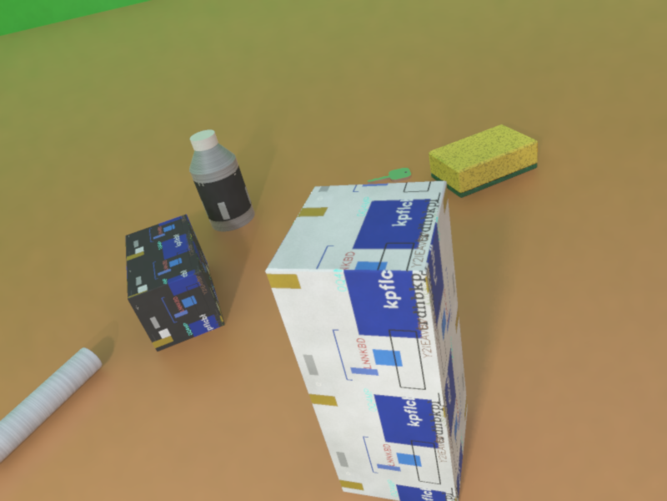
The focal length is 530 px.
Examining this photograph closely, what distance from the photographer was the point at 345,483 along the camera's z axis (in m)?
0.343

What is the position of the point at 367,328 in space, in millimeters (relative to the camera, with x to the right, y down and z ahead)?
(16, 37, 249)

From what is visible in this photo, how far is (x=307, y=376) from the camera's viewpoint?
0.284 m

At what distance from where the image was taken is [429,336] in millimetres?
240

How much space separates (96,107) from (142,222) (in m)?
0.711

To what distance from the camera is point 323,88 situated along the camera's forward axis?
1.044 metres

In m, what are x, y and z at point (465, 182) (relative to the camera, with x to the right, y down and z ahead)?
(0.152, -0.078, 0.604)

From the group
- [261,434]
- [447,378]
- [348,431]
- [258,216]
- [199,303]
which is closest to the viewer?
[447,378]

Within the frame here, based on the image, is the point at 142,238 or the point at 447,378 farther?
the point at 142,238

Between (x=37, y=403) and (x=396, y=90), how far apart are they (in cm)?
74.9

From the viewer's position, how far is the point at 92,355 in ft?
1.597

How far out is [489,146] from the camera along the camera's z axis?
626 millimetres

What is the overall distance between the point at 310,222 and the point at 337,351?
6.7 cm

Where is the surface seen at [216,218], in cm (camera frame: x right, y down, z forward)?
(-14.6, -4.0, 65.5)

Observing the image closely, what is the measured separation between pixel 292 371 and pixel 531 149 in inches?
15.18

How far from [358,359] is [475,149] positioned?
43.2 cm

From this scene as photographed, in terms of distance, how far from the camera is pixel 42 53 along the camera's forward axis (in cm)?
215.2

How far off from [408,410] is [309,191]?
0.462 meters

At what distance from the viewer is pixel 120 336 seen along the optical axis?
53.5cm

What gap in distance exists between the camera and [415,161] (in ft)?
2.337

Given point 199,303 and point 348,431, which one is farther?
point 199,303

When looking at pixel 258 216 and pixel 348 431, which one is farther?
pixel 258 216

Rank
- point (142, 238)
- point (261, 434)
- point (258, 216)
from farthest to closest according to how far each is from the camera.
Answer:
point (258, 216), point (142, 238), point (261, 434)
